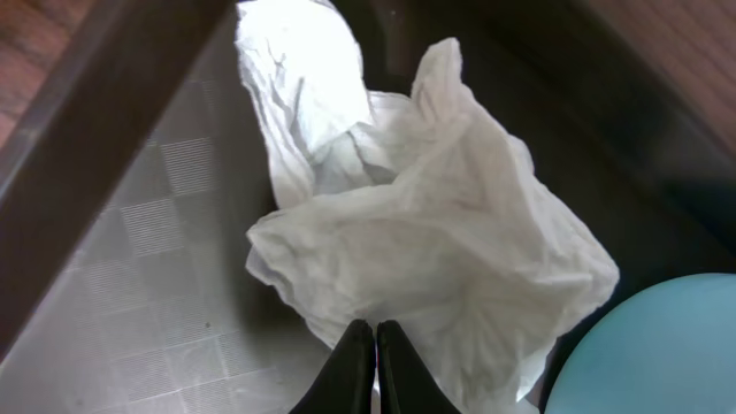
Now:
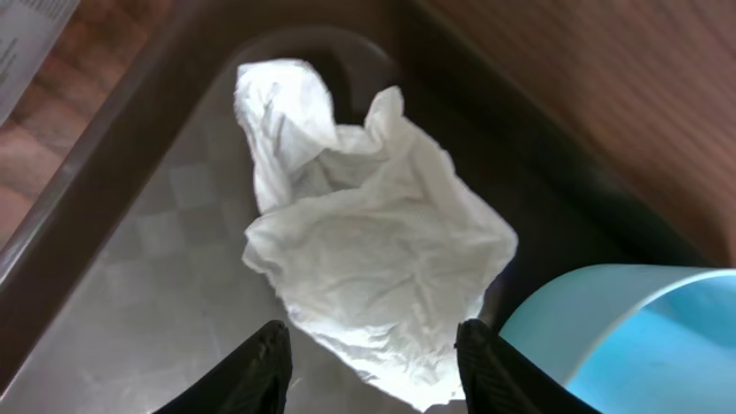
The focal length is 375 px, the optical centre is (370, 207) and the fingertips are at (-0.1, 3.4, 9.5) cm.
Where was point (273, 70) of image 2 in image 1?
[284, 11]
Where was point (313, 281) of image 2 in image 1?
[332, 300]
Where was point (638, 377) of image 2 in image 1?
out of view
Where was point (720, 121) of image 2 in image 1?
out of view
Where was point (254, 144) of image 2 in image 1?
[262, 113]
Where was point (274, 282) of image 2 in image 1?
[285, 297]
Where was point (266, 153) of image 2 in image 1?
[278, 126]
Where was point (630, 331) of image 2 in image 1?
out of view
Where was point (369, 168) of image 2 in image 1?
[415, 151]
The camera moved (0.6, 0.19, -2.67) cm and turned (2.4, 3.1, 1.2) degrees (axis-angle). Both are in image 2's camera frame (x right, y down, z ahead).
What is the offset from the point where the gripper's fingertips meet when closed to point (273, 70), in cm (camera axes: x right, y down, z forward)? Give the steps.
In image 1: (284, 11)
Lens distortion: small
Without the rotation = (284, 11) rotated by (-2.4, -3.1, -1.2) degrees = (260, 30)
Shift in y = 30 − 70 = -40 px
Pixels from centre = 30 − 207 = -177 px
Depth = (focal length × move down − pixels from centre × move ahead) ÷ shift = (375 × 0.19 − (-177) × (-2.67)) ÷ (-40) = (71.25 − 472.59) ÷ (-40) = -401.34 ÷ (-40) = 10.0 cm
Right of the camera = (x − centre x) × depth ÷ focal length = (273 − 370) × 10.0 ÷ 375 = -2.6 cm
Down from the camera = (y − centre y) × depth ÷ focal length = (70 − 207) × 10.0 ÷ 375 = -3.7 cm
Offset = (right, down, depth) − fingertips = (-2.6, -3.7, 10.0) − (-0.1, 3.4, 9.5) = (-2.5, -7.1, 0.5) cm
Is that point where the fingertips would close? no
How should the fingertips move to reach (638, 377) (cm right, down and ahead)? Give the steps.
In image 1: out of view, so can't triangulate
Estimated depth ≈ 10.9 cm
Right of the camera = (x − centre x) × depth ÷ focal length = (638 − 370) × 10.9 ÷ 375 = 7.8 cm
Down from the camera = (y − centre y) × depth ÷ focal length = (377 − 207) × 10.9 ÷ 375 = 4.9 cm
Offset = (right, down, depth) − fingertips = (7.8, 4.9, 10.9) − (-0.1, 3.4, 9.5) = (7.9, 1.5, 1.4) cm
Is that point where the fingertips would close? no
